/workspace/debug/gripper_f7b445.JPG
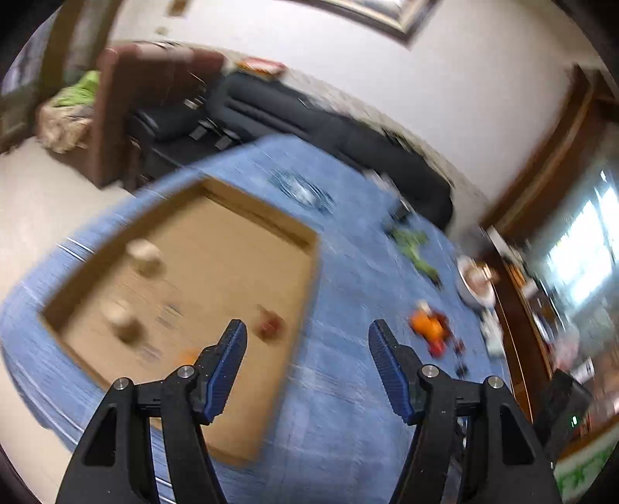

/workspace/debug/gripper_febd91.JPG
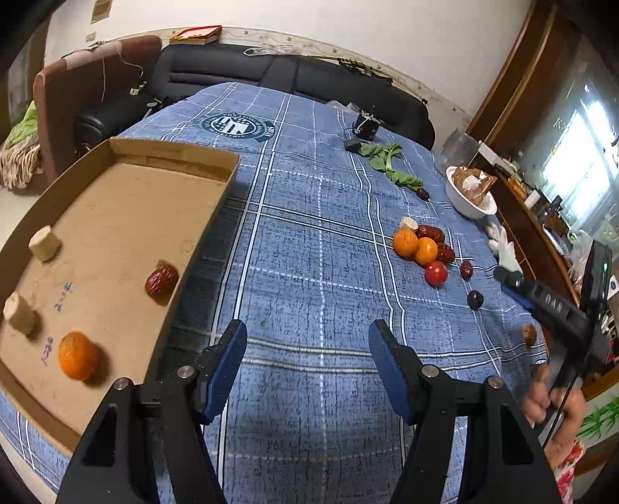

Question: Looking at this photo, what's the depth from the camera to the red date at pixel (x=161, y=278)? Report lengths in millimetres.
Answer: 146

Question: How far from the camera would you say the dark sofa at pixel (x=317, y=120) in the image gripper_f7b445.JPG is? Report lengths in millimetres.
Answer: 1247

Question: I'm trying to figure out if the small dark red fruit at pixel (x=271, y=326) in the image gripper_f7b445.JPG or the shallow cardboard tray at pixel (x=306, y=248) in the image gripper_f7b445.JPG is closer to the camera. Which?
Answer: small dark red fruit

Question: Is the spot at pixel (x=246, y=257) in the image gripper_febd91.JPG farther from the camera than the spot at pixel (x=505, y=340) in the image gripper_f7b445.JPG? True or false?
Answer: false

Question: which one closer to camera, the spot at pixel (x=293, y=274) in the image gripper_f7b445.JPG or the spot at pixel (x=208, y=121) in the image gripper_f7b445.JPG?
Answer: spot at pixel (x=293, y=274) in the image gripper_f7b445.JPG

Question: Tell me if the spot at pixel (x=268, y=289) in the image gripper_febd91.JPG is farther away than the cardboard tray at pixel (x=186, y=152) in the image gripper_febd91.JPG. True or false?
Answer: false

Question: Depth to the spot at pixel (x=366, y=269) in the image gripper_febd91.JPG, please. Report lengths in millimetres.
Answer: 250

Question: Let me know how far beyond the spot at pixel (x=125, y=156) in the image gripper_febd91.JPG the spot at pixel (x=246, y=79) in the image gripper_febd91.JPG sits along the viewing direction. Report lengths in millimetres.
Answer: 796

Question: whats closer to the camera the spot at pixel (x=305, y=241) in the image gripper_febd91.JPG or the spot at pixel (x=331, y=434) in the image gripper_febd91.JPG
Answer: spot at pixel (x=331, y=434) in the image gripper_febd91.JPG

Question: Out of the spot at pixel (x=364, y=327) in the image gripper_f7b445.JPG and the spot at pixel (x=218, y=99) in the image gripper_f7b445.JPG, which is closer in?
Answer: spot at pixel (x=364, y=327) in the image gripper_f7b445.JPG

